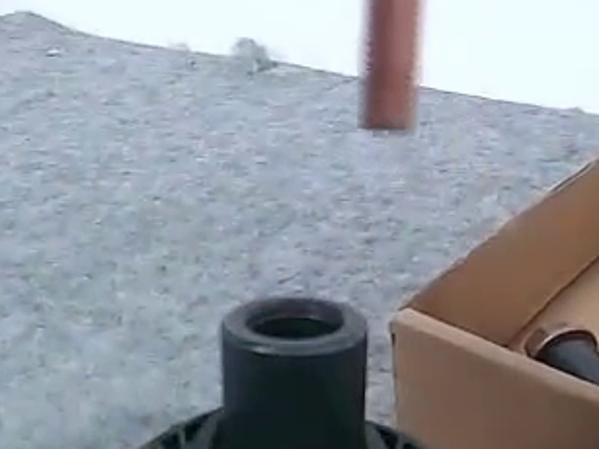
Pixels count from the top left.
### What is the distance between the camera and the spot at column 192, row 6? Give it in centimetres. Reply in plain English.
I'd estimate 57.5 cm.

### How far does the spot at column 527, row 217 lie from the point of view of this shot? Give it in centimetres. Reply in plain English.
It's about 25.3 cm away.

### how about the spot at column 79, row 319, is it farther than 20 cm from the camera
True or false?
true

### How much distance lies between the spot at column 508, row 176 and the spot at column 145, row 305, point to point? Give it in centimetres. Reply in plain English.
About 17.1 cm apart.

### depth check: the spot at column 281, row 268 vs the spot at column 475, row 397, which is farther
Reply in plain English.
The more distant is the spot at column 281, row 268.

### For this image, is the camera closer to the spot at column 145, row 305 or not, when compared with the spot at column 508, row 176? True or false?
true

